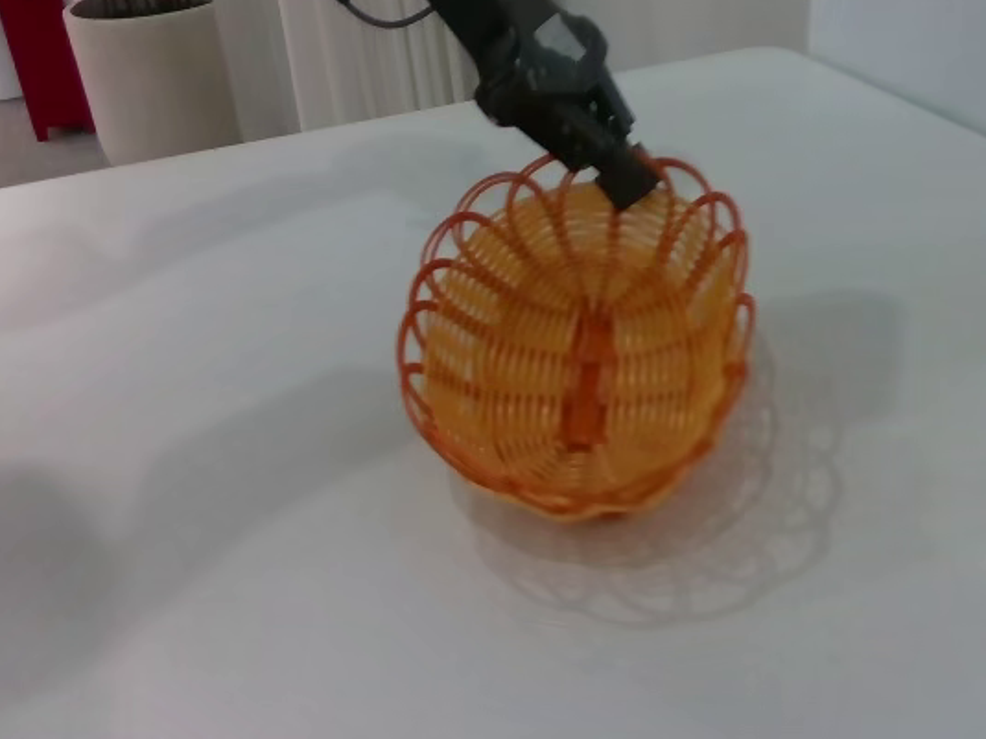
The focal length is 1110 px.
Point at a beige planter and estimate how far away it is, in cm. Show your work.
Position in the image: (153, 70)
Endpoints: (85, 87), (224, 57)
Size in the image = sqrt((224 - 85)^2 + (87 - 57)^2) = 142 px
Actual size ≈ 26.4 cm
Depth = focal length * actual size / size in the image = 1110 * 26.4 / 142 = 206.4 cm
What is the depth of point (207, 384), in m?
0.489
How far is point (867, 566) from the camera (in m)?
0.353
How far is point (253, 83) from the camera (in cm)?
214.7
